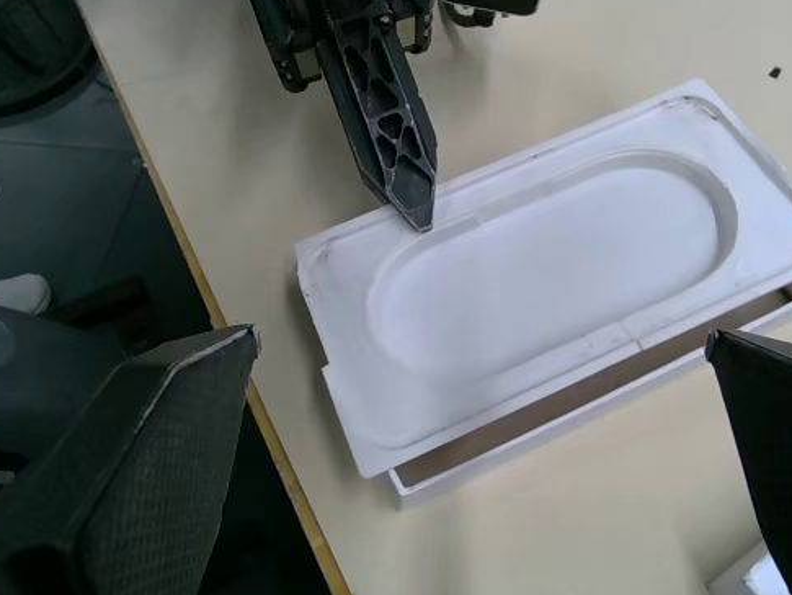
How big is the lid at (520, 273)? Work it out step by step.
Real size ~ 17.1 cm
Endpoints: (329, 363), (772, 157)
Size in pixels = sqrt((772 - 329)**2 + (363 - 157)**2) = 489 px
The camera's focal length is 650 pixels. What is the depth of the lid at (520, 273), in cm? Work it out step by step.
Distance = focal length * real size / size in pixels = 650 * 17.1 / 489 = 22.7 cm
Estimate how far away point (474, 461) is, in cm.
20.5
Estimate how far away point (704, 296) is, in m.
0.208
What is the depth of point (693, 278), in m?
0.214
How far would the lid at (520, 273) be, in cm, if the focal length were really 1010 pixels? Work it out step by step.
Distance = focal length * real size / size in pixels = 1010 * 17.1 / 489 = 35.3 cm
